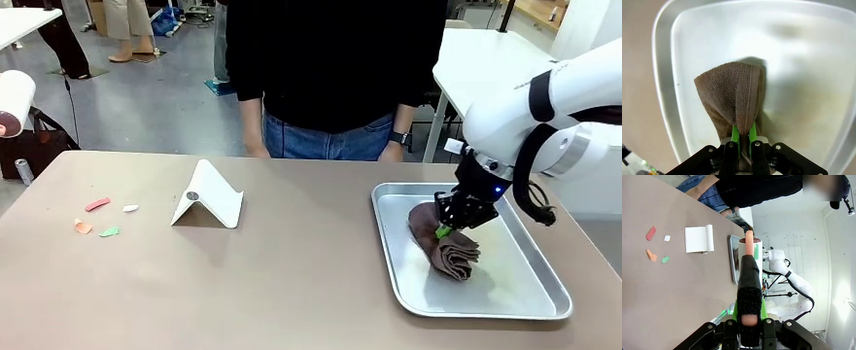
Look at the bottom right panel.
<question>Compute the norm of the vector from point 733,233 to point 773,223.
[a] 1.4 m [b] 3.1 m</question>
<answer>b</answer>
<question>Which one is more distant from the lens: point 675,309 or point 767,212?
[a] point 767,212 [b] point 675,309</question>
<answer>a</answer>
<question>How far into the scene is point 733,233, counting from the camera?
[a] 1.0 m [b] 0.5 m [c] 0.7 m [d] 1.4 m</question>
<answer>a</answer>
